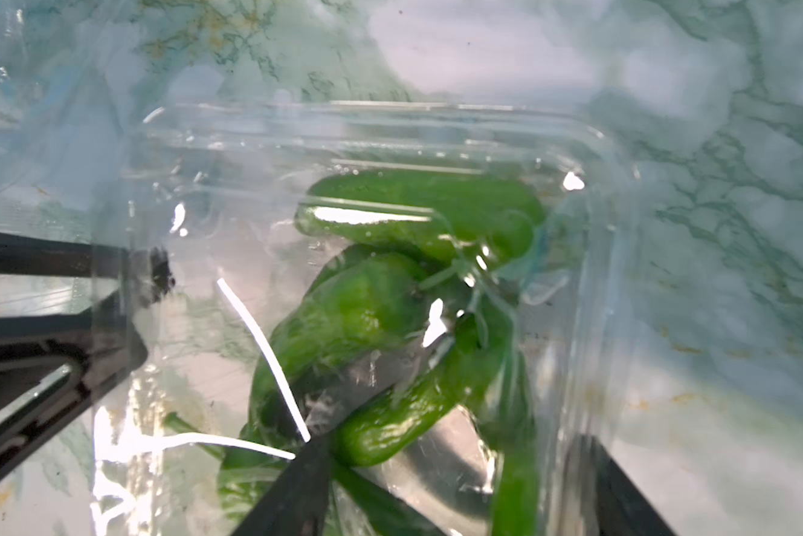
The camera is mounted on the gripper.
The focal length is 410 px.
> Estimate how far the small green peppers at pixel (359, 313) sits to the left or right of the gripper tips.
left by 2.5 centimetres
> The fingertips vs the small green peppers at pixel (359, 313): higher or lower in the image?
lower
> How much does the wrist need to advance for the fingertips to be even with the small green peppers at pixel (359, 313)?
3.6 centimetres
